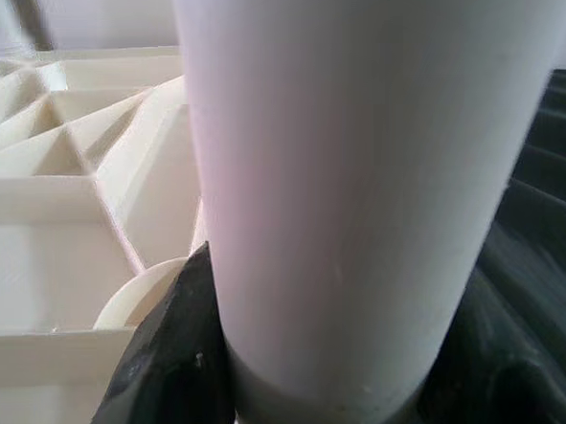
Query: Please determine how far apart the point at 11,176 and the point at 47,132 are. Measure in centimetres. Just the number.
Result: 4.9
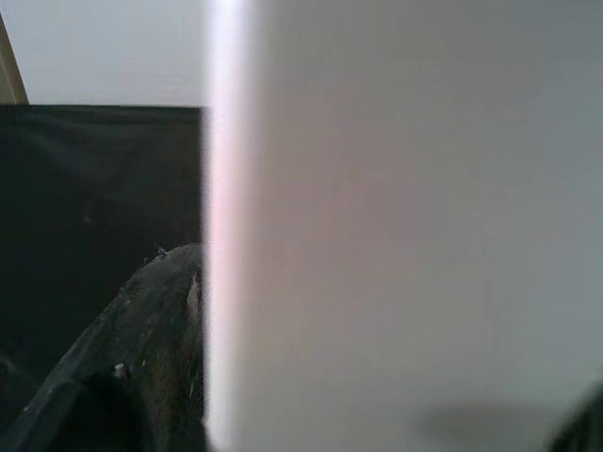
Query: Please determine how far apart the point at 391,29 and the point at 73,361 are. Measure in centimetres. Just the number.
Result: 7.0
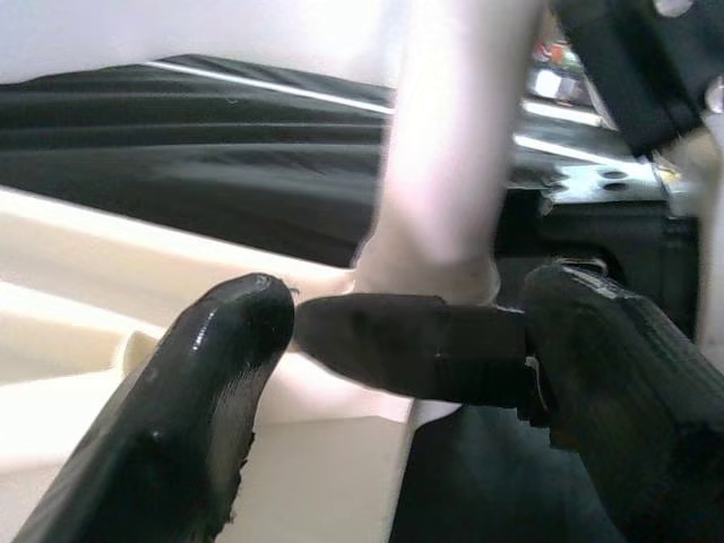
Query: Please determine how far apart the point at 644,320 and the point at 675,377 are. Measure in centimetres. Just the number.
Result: 1.0
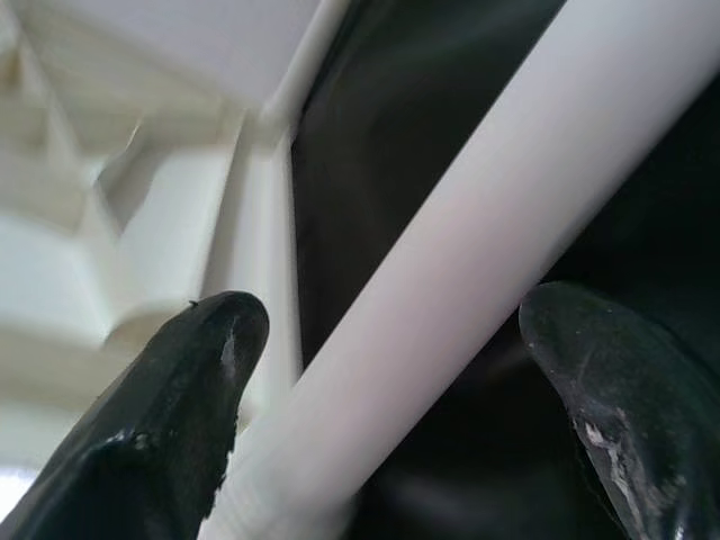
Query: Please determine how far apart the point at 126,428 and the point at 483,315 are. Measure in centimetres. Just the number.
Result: 7.0
